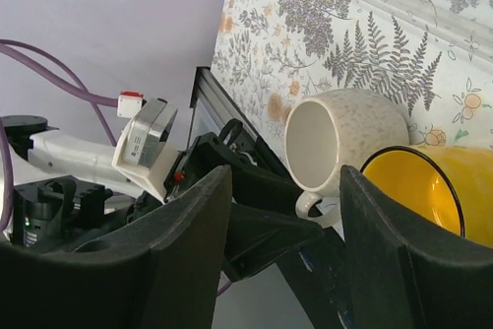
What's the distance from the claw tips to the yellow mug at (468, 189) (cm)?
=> 12.1cm.
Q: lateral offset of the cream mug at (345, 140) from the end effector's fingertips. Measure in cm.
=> Right by 4.3cm.
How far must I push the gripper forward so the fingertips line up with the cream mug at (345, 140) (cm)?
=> 9.4cm.
